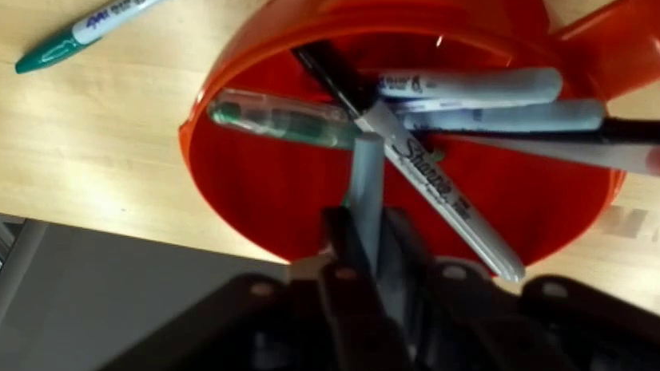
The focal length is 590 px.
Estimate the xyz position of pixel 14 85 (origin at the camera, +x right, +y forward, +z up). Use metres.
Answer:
(-0.169, 0.298, 0.054)

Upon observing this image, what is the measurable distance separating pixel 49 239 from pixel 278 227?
1.10 m

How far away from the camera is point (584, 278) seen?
36.3 centimetres

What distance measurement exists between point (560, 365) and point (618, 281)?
0.968ft

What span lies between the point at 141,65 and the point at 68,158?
0.340ft

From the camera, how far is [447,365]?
11.9cm

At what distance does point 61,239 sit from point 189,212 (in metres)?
0.95

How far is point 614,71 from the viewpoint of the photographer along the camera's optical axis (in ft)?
0.63

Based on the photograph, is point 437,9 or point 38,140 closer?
point 437,9

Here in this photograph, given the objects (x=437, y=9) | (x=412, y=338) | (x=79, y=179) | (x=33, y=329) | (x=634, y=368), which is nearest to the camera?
(x=634, y=368)

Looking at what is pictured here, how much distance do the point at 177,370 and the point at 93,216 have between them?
331 mm

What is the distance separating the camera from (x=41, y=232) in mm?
1177

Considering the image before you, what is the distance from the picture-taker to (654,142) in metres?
0.18

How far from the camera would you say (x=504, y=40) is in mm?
170

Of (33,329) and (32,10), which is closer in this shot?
(32,10)

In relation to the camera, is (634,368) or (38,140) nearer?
(634,368)

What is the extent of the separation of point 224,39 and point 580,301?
18.9cm

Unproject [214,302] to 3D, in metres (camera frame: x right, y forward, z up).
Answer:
(-0.023, 0.112, -0.023)

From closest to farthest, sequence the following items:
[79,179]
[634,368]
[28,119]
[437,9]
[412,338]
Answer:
[634,368]
[412,338]
[437,9]
[28,119]
[79,179]

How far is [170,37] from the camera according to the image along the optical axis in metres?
0.26

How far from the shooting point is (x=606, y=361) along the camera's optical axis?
0.381 ft

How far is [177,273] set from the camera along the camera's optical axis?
4.094 feet

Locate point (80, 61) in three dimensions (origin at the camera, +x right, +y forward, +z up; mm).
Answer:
(-124, 279, 62)
